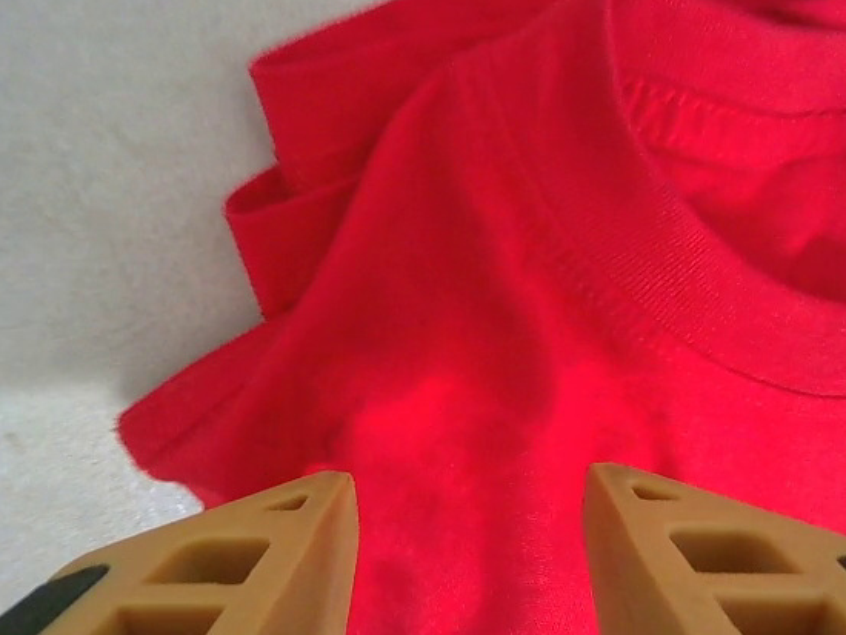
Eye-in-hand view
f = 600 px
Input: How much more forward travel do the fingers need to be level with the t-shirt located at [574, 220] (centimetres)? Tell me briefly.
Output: 3.3 cm ahead.
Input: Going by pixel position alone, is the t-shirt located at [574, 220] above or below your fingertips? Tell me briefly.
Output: In the photo, the t-shirt located at [574, 220] is above the fingertips.
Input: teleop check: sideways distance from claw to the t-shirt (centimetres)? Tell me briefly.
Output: Probably 2.0 cm right.
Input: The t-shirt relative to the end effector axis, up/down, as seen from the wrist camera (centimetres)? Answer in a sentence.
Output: Move 3.3 cm up.
